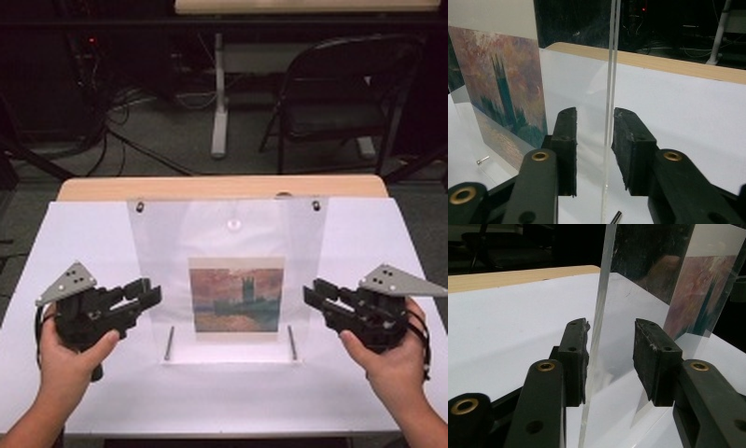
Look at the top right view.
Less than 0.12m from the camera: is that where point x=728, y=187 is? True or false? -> False.
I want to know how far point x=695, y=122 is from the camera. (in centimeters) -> 33.9cm.
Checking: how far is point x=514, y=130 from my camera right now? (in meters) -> 0.173m.
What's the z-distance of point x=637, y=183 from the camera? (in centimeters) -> 7.8cm.
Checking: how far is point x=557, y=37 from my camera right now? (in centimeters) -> 9.4cm.
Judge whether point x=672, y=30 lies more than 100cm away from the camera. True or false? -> True.
